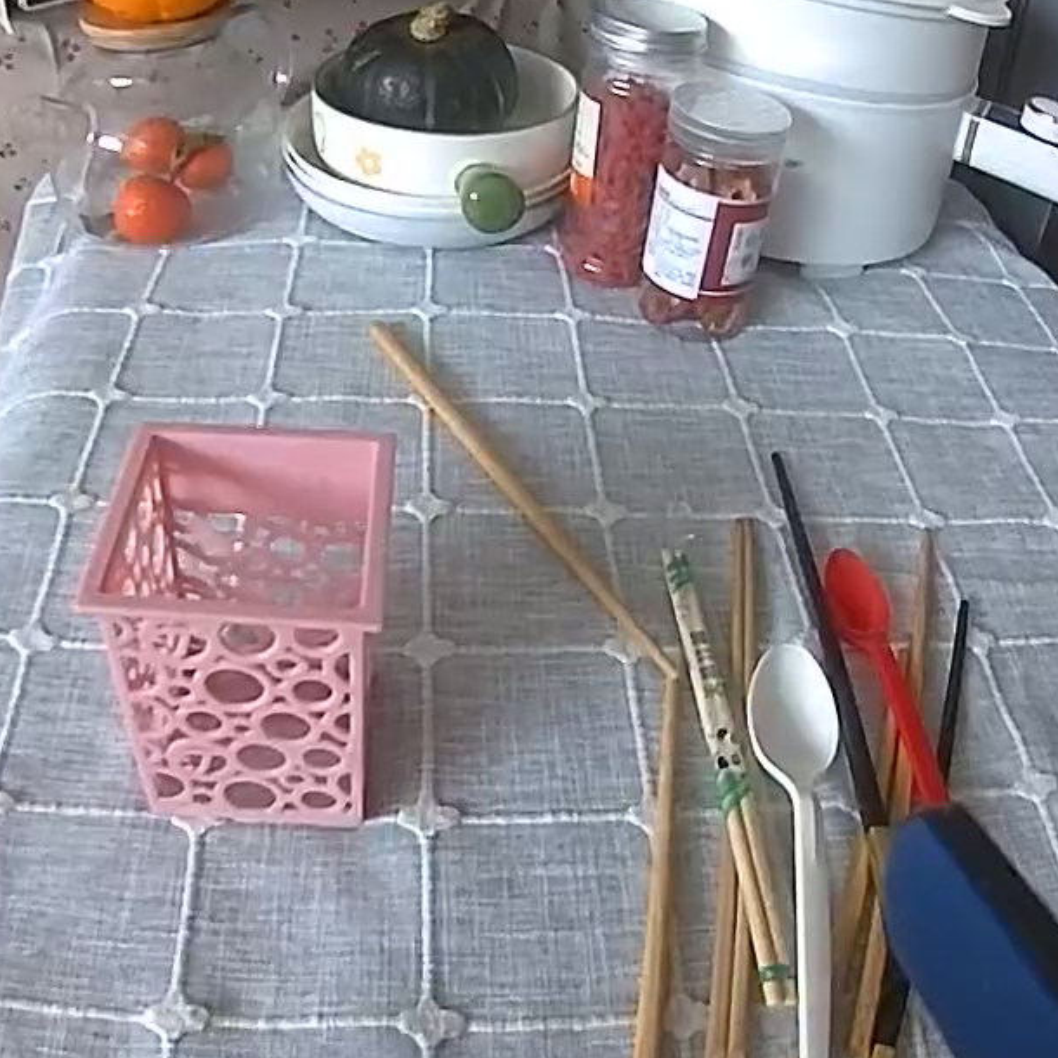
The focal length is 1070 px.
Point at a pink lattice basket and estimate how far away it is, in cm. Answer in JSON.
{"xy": [254, 687], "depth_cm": 27.5}
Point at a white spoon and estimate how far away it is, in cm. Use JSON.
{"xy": [793, 711], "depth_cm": 34.3}
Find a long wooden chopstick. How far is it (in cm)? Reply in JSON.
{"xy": [457, 422], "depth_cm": 44.8}
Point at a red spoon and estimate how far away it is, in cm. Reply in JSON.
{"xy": [850, 587], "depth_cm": 38.6}
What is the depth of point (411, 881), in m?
0.303
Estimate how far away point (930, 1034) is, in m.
0.259
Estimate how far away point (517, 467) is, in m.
0.437
